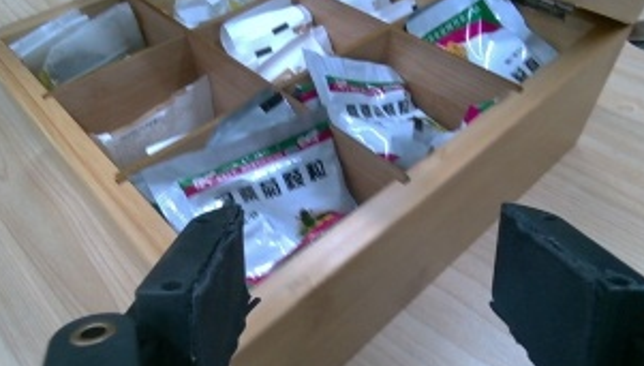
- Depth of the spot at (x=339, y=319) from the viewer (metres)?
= 0.158
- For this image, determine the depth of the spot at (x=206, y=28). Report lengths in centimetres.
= 23.5
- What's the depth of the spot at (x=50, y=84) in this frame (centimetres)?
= 24.6
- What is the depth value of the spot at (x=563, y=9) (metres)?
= 0.230
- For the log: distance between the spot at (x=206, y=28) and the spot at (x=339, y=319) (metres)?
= 0.159
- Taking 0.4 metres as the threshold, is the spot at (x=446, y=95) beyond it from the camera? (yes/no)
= No.
